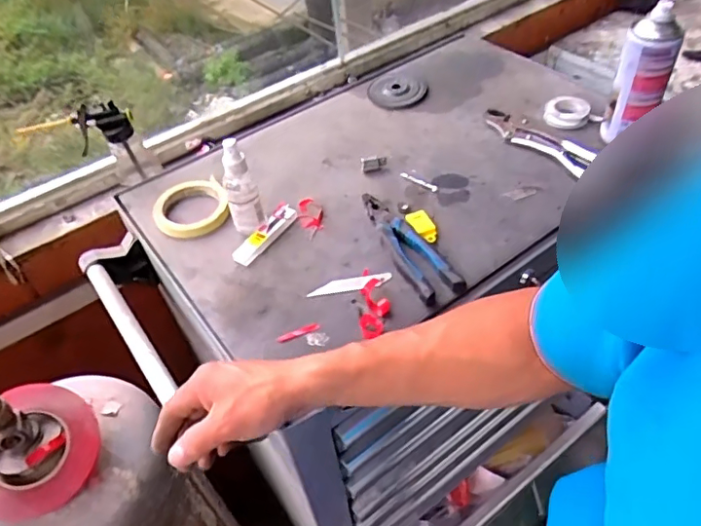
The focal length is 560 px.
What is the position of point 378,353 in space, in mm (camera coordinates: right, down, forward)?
(23, 74, 456)

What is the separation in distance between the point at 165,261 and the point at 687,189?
3.208ft

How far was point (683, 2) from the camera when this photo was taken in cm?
120.7

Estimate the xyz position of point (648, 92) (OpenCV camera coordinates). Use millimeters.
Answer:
(380, -218, 710)

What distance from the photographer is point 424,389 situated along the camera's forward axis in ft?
1.528

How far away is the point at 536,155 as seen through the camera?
0.788 metres

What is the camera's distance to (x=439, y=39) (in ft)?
3.662

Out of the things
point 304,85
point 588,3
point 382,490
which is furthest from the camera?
point 588,3

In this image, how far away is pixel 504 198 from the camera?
2.416 feet

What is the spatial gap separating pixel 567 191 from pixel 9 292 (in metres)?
0.798

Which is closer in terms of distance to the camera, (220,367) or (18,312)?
(220,367)

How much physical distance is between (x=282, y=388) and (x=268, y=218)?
0.336 metres

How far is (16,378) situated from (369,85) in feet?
2.469

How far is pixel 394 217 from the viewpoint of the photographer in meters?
0.709

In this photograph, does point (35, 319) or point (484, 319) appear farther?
point (35, 319)

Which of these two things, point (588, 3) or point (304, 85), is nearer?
point (304, 85)

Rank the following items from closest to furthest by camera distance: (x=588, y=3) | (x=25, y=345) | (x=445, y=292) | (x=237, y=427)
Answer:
1. (x=237, y=427)
2. (x=445, y=292)
3. (x=25, y=345)
4. (x=588, y=3)

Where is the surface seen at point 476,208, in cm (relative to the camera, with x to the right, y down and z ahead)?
(16.5, -7.1, 72.8)

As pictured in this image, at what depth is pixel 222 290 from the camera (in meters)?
0.660

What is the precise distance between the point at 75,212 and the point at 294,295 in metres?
0.423

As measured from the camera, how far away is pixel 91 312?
2.939 feet

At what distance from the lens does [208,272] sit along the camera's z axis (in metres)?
0.682

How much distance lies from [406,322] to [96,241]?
48.7cm
